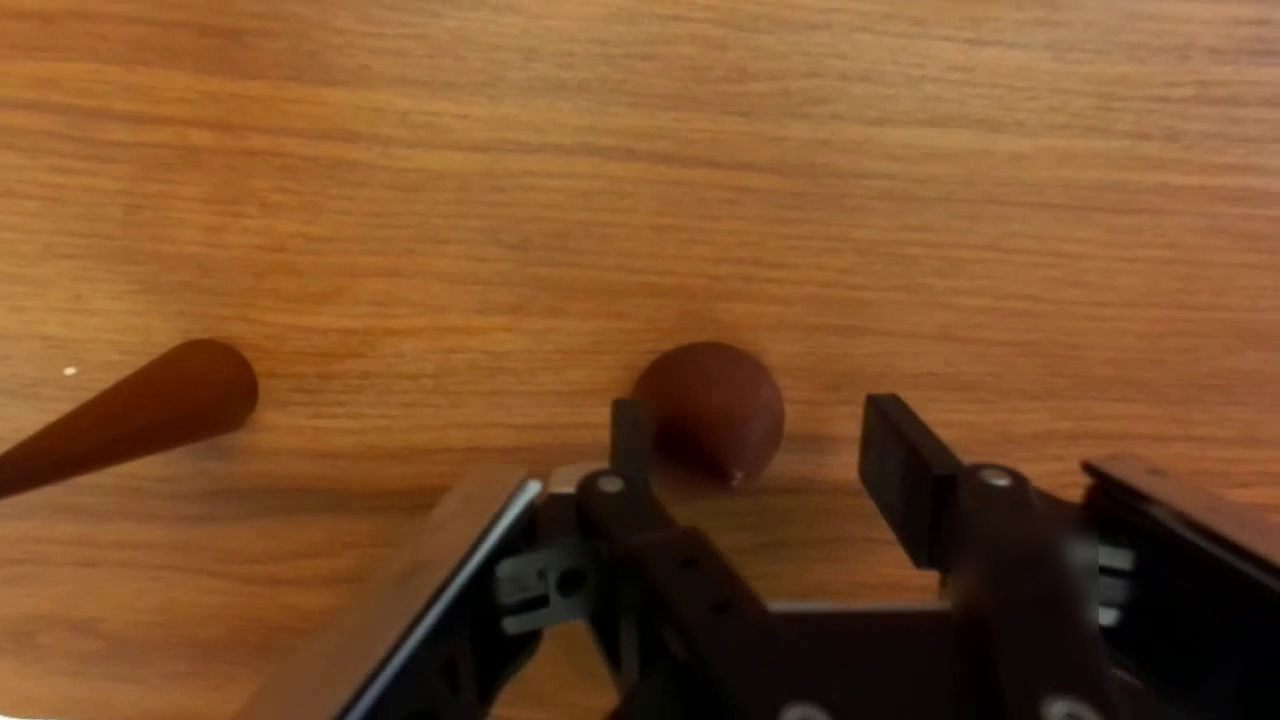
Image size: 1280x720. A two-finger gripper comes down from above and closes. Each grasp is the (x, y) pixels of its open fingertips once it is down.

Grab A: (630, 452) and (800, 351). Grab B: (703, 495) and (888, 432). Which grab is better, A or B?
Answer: A

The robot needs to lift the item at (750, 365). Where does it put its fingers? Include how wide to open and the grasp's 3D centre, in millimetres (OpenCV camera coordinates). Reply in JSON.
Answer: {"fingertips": [[616, 453], [814, 361]], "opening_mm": 53, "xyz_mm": [18, 11, 178]}

